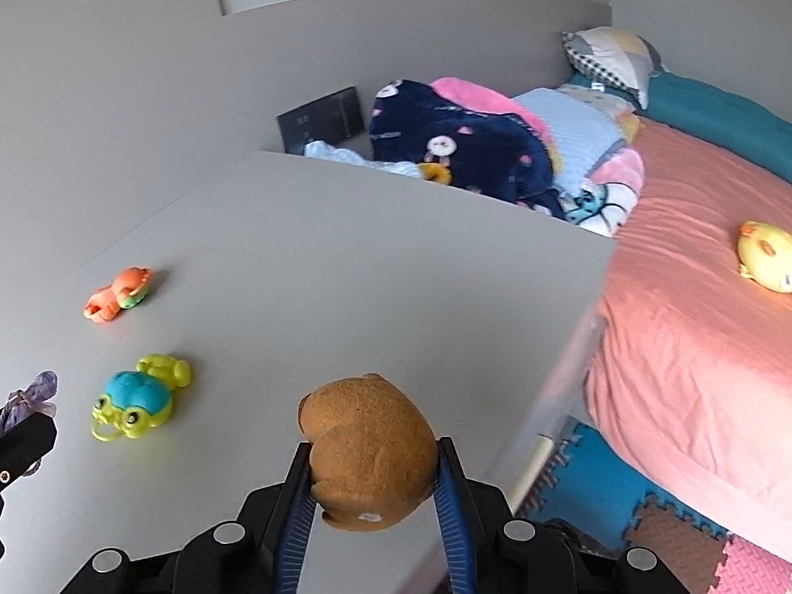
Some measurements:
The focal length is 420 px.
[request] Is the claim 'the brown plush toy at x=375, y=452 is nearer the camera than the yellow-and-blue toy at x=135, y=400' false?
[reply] No
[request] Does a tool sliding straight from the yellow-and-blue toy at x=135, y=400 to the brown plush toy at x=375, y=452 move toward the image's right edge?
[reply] Yes
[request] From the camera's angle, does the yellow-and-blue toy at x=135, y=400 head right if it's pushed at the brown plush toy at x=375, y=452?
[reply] Yes
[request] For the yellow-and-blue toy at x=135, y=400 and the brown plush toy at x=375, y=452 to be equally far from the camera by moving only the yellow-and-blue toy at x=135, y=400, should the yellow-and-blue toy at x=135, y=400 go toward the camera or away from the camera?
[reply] Toward the camera
